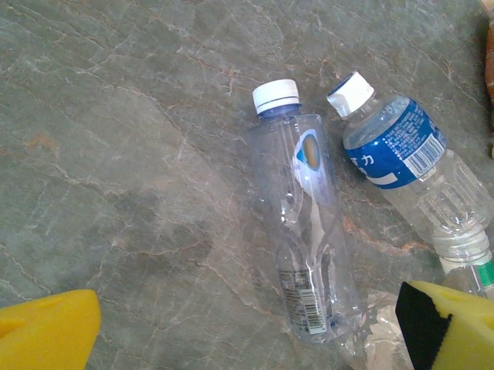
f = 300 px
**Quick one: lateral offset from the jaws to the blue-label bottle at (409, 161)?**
118 millimetres to the right

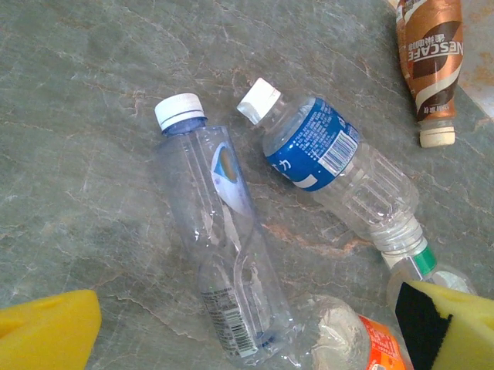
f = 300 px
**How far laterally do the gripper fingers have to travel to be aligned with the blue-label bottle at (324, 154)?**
55 millimetres to the right

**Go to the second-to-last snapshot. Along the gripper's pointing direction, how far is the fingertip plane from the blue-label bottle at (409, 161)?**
approx. 139 millimetres

